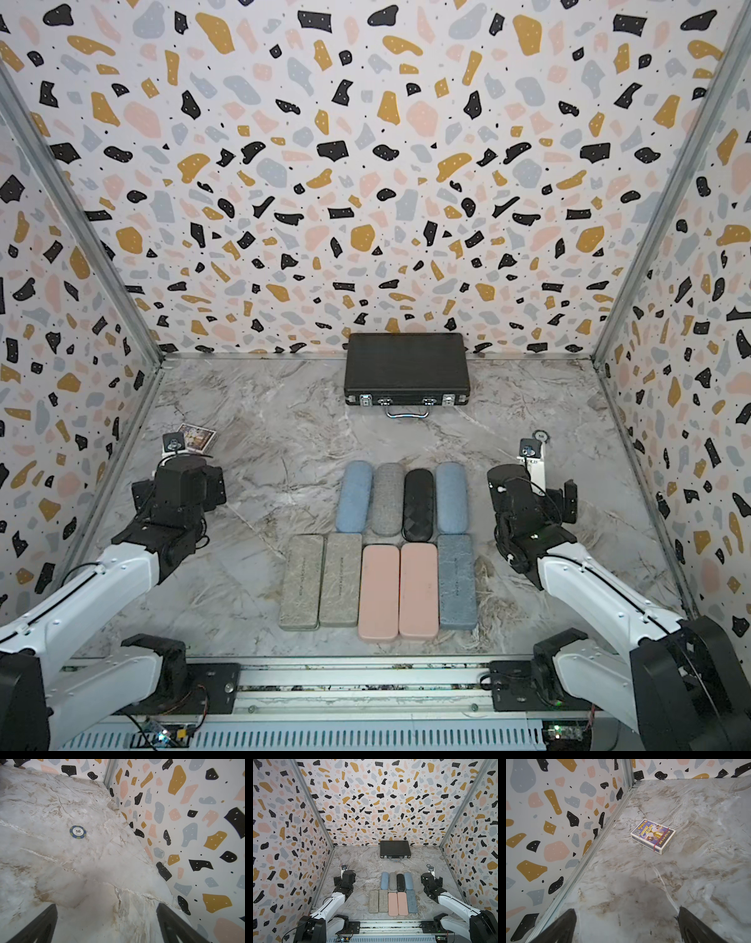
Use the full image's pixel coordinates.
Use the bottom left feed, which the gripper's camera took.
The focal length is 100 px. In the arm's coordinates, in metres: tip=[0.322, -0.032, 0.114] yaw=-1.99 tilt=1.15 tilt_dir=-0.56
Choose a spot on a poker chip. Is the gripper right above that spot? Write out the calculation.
Poker chip: pixel (78, 832)
Spot straight below the gripper: (89, 921)
Error right in the image ≈ -0.052 m
Error up in the image ≈ 0.175 m
Image right, in the arm's axes = (cos(yaw), sin(yaw)) = (cos(-1.99), sin(-1.99)) = (-0.407, -0.913)
Image up, in the arm's axes = (-sin(yaw), cos(yaw)) = (0.913, -0.407)
Move = error right * image right + error up * image up = -0.052 * (-0.407, -0.913) + 0.175 * (0.913, -0.407) = (0.181, -0.024) m
Target = tip + move = (0.322, -0.032) + (0.181, -0.024) = (0.503, -0.056) m
Distance to move = sqrt(0.181^2 + (-0.024)^2) = 0.183 m
Lined up (within 0.02 m)? 0.183 >= 0.02, so no
